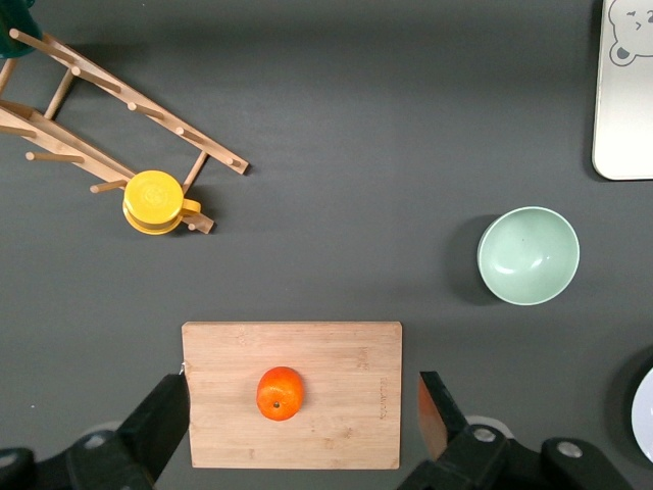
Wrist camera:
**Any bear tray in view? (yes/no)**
yes

